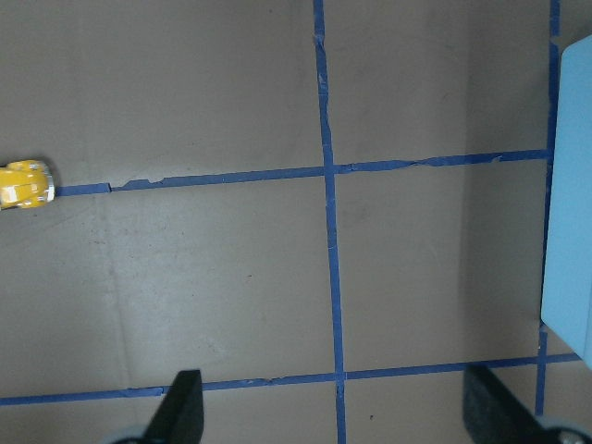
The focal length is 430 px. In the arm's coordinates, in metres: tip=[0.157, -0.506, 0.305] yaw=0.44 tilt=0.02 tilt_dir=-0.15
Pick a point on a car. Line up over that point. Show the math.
Car: pixel (28, 187)
Going straight down, the gripper lands at: (304, 240)
Offset right in the image: about -0.276 m
Offset up in the image: about 0.066 m
Image right, in the arm's axes = (cos(yaw), sin(yaw)) = (cos(0.44), sin(0.44)) = (0.905, 0.426)
Image up, in the arm's axes = (-sin(yaw), cos(yaw)) = (-0.426, 0.905)
Move = offset right * image right + offset up * image up = -0.276 * (0.905, 0.426) + 0.066 * (-0.426, 0.905) = (-0.278, -0.058) m
Goal = tip + move = (0.157, -0.506) + (-0.278, -0.058) = (-0.121, -0.564) m
Length of the move = sqrt((-0.278)^2 + (-0.058)^2) = 0.284 m
Lined up before moving (within 0.02 m)? 0.284 >= 0.02, so no
